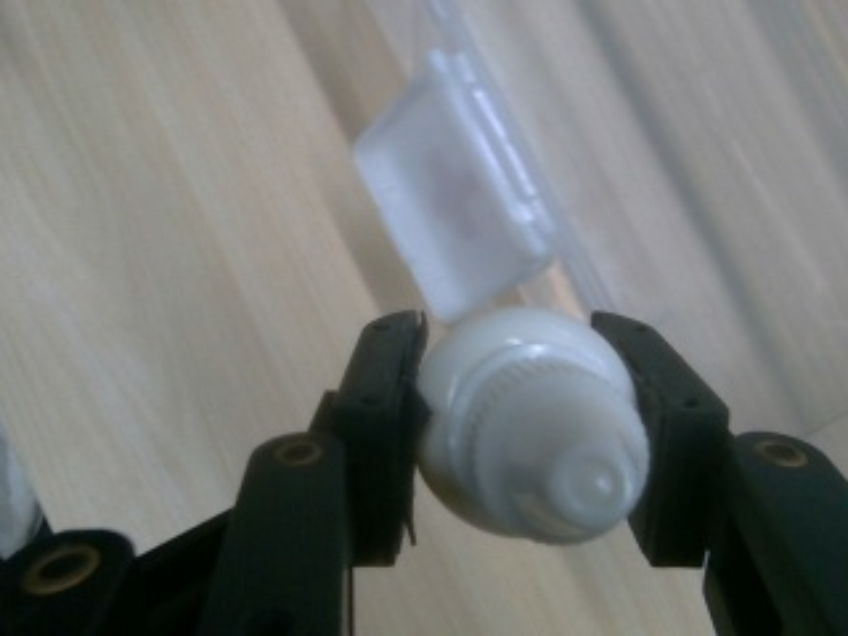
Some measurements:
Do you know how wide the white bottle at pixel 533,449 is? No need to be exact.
3 centimeters

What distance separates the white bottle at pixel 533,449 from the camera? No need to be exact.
7 centimeters

